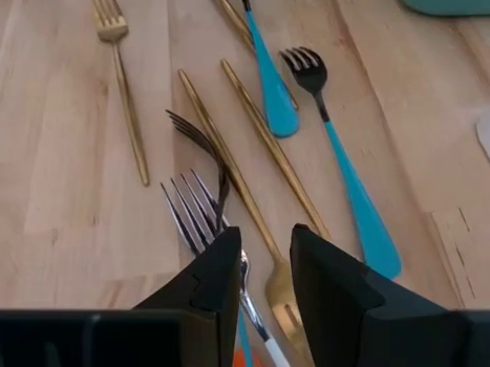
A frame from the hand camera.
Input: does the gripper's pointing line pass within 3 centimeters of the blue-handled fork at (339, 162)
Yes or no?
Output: no
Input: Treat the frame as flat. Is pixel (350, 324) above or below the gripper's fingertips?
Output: Below.
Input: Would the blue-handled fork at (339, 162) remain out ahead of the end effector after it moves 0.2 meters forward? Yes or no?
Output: no
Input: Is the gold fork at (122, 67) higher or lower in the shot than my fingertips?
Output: Higher.
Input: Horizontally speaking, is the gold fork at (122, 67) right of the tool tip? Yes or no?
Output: no
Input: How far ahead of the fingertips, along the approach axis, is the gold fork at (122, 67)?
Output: Approximately 6.7 inches.
